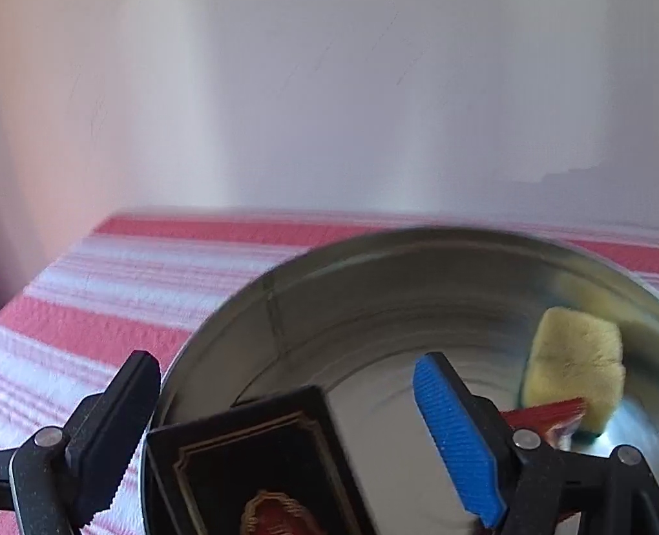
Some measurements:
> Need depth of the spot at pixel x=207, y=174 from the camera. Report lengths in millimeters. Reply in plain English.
The range from the camera to the spot at pixel x=207, y=174 is 417 mm.
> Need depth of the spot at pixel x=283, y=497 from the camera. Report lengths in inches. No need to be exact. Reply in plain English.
The camera sees the spot at pixel x=283, y=497 at a depth of 4 in.
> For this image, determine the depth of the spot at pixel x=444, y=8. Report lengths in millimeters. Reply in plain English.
The depth of the spot at pixel x=444, y=8 is 282 mm.
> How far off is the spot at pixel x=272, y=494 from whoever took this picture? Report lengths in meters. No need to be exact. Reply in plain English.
The range from the camera to the spot at pixel x=272, y=494 is 0.09 m.
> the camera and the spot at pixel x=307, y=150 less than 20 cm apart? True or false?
false
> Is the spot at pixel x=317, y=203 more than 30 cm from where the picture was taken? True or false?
true
